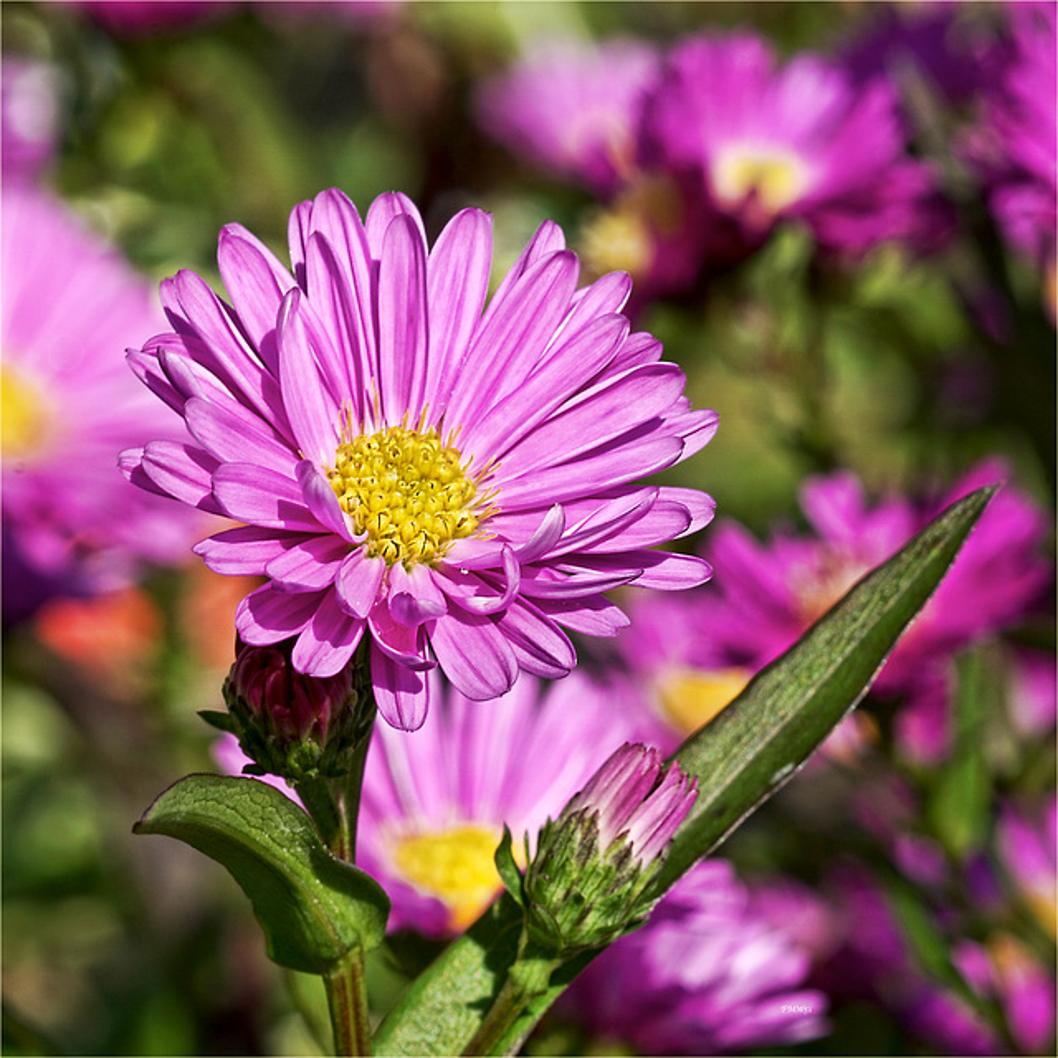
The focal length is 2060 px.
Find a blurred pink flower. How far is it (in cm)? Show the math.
Location: (789, 147)
Edge pixels: (657, 88), (938, 214)
Size in pixels = √((938 − 657)² + (214 − 88)²) = 308 px
Physical size ≈ 3.2 cm
Depth = focal length × physical size ÷ size in pixels = 2060 × 3.2 ÷ 308 = 21.4 cm
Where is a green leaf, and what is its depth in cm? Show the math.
Location: (723, 781)
Edge pixels: (386, 1053), (991, 493)
Size in pixels = √((991 − 386)² + (1053 − 493)²) = 824 px
Physical size ≈ 4.8 cm
Depth = focal length × physical size ÷ size in pixels = 2060 × 4.8 ÷ 824 = 12.0 cm
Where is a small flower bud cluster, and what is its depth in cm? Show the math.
Location: (602, 853)
Edge pixels: (538, 943), (671, 764)
Size in pixels = √((671 − 538)² + (943 − 764)²) = 223 px
Physical size ≈ 1.2 cm
Depth = focal length × physical size ÷ size in pixels = 2060 × 1.2 ÷ 223 = 11.1 cm
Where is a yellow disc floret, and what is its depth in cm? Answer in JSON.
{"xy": [405, 493], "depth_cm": 12.7}
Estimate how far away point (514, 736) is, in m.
0.161
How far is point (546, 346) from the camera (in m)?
0.118
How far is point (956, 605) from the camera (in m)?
0.172
